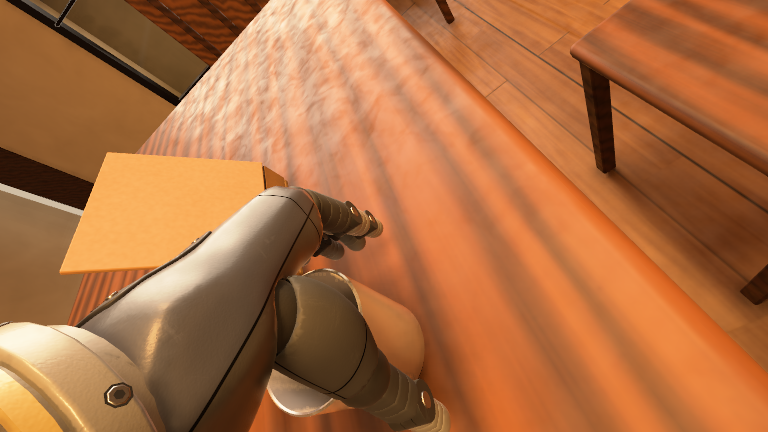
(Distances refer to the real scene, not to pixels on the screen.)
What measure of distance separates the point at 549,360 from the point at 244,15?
1.738 m

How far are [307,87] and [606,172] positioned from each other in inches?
34.08

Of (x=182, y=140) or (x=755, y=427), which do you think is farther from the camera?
(x=182, y=140)

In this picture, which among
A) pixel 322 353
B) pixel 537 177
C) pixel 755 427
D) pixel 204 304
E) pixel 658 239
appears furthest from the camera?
pixel 658 239

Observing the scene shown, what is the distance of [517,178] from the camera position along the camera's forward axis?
226 mm

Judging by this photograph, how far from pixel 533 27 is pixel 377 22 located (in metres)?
1.167

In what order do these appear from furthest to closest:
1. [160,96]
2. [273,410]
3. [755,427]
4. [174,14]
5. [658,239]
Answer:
[160,96], [174,14], [658,239], [273,410], [755,427]

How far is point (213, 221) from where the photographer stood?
291 mm

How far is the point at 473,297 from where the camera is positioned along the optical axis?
8.26 inches

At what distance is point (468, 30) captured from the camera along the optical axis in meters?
1.516

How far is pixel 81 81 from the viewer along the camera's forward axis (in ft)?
8.070

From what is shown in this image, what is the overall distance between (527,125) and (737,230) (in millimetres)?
611

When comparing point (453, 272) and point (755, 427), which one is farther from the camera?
point (453, 272)

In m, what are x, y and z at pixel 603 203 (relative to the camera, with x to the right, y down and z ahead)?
(0.609, -0.035, 0.893)

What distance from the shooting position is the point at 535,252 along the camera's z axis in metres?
0.199

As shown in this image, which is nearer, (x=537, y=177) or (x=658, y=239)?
(x=537, y=177)

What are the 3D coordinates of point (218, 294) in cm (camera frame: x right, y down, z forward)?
(-3.9, 1.9, 7.6)

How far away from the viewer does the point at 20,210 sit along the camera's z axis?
11.042 ft

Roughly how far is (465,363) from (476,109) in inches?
7.79

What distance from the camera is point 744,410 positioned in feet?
0.424

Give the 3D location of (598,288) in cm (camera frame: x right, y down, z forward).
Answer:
(11.5, 3.9, 17.3)

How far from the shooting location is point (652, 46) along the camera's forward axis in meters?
0.524

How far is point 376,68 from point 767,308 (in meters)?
0.898
